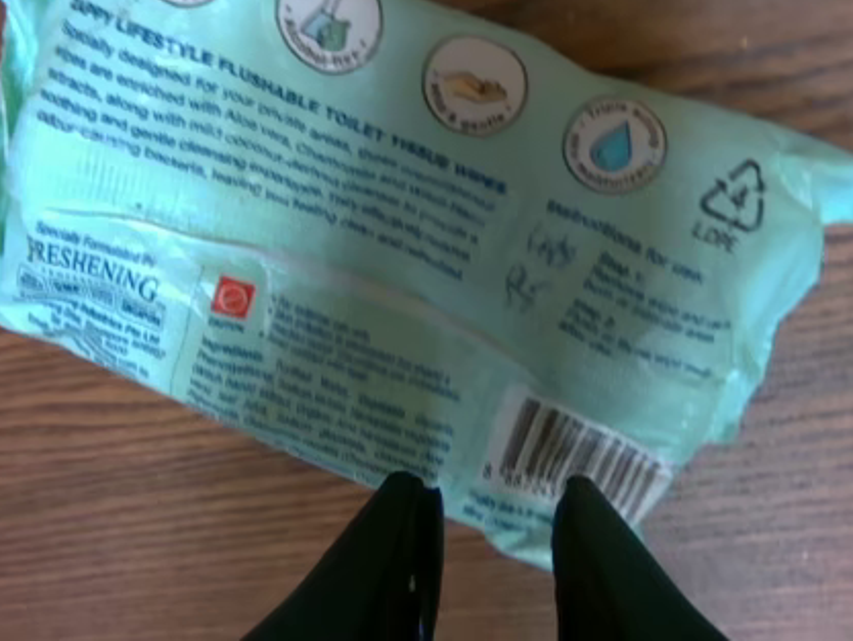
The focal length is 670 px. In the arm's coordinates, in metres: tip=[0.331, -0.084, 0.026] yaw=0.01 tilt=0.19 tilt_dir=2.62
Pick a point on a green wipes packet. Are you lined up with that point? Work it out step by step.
Green wipes packet: at (440, 252)
Where the gripper would land: (495, 453)
Offset right in the picture ≈ -0.009 m
Offset up in the picture ≈ 0.033 m
Picture right, in the arm's axes = (cos(yaw), sin(yaw)) = (cos(0.01), sin(0.01)) = (1.000, 0.010)
Picture up, in the arm's axes = (-sin(yaw), cos(yaw)) = (-0.010, 1.000)
Move = offset right × picture right + offset up × picture up = -0.009 × (1.000, 0.010) + 0.033 × (-0.010, 1.000) = (-0.009, 0.033) m
Target = tip + move = (0.331, -0.084) + (-0.009, 0.033) = (0.322, -0.051) m
Length of the move = √((-0.009)² + 0.033²) = 0.034 m
Lined up (within 0.02 m)? 0.034 ≥ 0.02, so no
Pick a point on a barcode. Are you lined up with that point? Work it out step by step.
Barcode: at (551, 445)
Where the gripper would land: (495, 453)
Offset right in the picture ≈ 0.009 m
Offset up in the picture ≈ 0.002 m
Picture right, in the arm's axes = (cos(yaw), sin(yaw)) = (cos(0.01), sin(0.01)) = (1.000, 0.010)
Picture up, in the arm's axes = (-sin(yaw), cos(yaw)) = (-0.010, 1.000)
Move = offset right × picture right + offset up × picture up = 0.009 × (1.000, 0.010) + 0.002 × (-0.010, 1.000) = (0.009, 0.002) m
Target = tip + move = (0.331, -0.084) + (0.009, 0.002) = (0.340, -0.082) m
Length of the move = √(0.009² + 0.002²) = 0.009 m
Lined up (within 0.02 m)? 0.009 < 0.02, so yes
